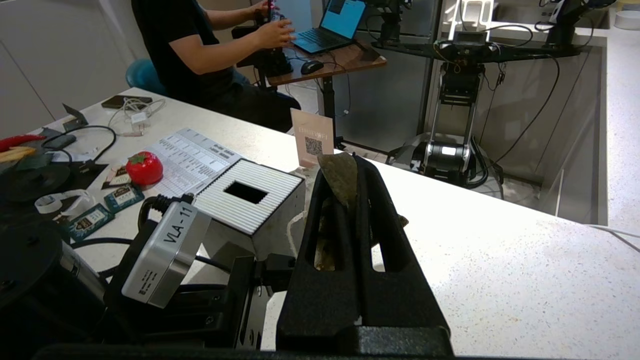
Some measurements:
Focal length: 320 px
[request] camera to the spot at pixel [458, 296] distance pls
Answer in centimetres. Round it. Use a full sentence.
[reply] The spot at pixel [458, 296] sits 50 cm from the camera.
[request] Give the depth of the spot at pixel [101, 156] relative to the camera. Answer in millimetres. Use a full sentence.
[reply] The spot at pixel [101, 156] sits 923 mm from the camera.
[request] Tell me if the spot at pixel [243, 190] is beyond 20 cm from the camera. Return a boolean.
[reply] true
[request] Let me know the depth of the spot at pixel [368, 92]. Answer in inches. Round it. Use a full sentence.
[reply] The estimated depth of the spot at pixel [368, 92] from the camera is 74 in.
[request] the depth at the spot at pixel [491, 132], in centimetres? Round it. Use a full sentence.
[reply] From the lens, the spot at pixel [491, 132] is about 168 cm away.
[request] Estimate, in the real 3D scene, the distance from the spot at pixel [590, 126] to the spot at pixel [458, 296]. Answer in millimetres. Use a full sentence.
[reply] The direct distance between the spot at pixel [590, 126] and the spot at pixel [458, 296] works out to 995 mm.
